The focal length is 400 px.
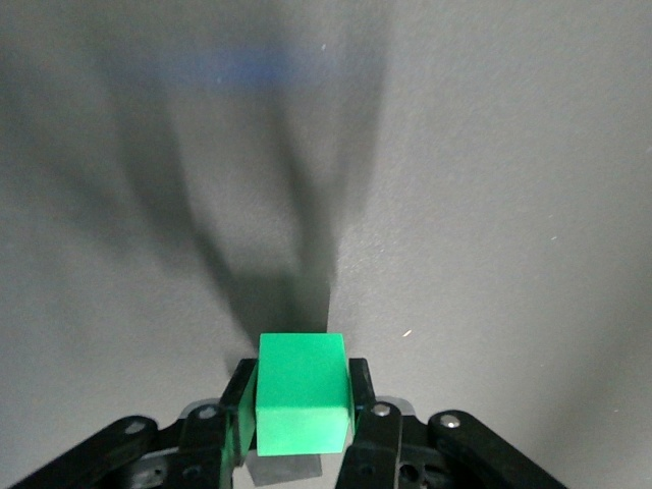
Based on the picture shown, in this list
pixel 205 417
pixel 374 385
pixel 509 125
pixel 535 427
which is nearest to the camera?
pixel 205 417

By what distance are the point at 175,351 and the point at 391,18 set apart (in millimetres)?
161

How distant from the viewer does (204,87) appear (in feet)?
0.399

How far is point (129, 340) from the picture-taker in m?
0.175

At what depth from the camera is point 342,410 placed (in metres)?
0.136

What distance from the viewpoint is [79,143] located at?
12.6cm

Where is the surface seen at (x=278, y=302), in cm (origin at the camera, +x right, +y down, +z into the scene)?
(-2.2, 2.3, 17.3)

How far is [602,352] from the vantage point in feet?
0.742

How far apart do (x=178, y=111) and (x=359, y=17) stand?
6.2 centimetres

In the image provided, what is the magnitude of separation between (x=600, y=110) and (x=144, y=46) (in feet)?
0.509

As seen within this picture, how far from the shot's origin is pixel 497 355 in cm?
21.4

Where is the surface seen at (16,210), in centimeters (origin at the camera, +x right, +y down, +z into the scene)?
(-10.8, -1.3, 13.6)

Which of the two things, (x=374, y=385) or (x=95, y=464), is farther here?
(x=374, y=385)

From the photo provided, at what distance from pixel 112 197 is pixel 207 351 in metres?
0.084

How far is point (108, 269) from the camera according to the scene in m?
0.153

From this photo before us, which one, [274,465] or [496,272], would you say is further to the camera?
[274,465]

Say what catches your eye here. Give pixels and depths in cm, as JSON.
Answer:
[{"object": "green cube", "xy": [302, 392], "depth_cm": 14.0}]

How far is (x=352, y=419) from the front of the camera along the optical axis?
0.133 meters
